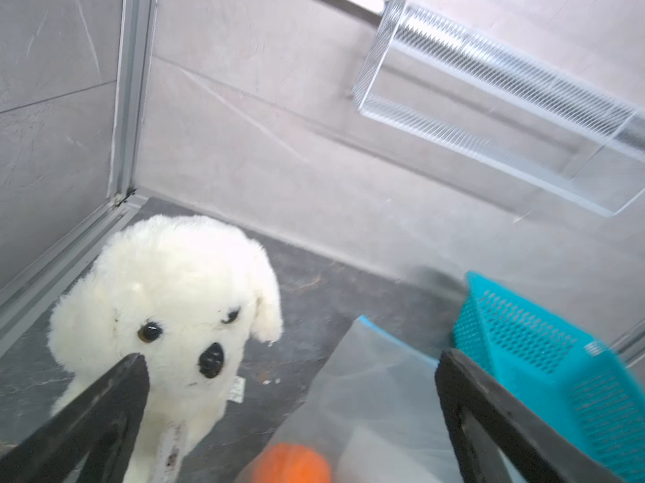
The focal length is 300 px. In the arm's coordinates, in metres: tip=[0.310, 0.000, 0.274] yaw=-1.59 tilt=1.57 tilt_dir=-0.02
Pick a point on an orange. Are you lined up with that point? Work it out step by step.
Orange: pixel (289, 463)
Spot straight below the gripper: below the picture
Offset right in the picture ≈ 0.067 m
Offset up in the picture ≈ 0.059 m
Picture right, in the arm's axes = (cos(yaw), sin(yaw)) = (cos(-1.59), sin(-1.59)) = (-0.019, -1.000)
Picture up, in the arm's axes = (-sin(yaw), cos(yaw)) = (1.000, -0.019)
Move = offset right × picture right + offset up × picture up = 0.067 × (-0.019, -1.000) + 0.059 × (1.000, -0.019) = (0.058, -0.068) m
New position = tip + move = (0.310, 0.000) + (0.058, -0.068) = (0.368, -0.068) m
Length of the move = √(0.058² + (-0.068)²) = 0.089 m
Lined up (within 0.02 m)? 0.089 ≥ 0.02, so no
